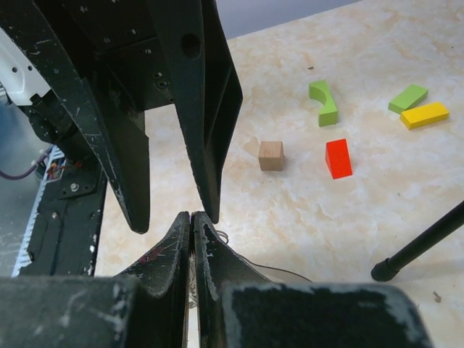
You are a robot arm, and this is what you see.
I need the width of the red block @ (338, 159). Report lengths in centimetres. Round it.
3 centimetres

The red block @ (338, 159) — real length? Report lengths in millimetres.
49 millimetres

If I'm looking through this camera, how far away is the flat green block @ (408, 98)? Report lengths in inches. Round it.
17 inches

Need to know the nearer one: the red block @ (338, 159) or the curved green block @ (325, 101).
The red block

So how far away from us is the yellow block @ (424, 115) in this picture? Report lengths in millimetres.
414 millimetres

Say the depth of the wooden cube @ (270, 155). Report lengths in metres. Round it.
0.42 metres

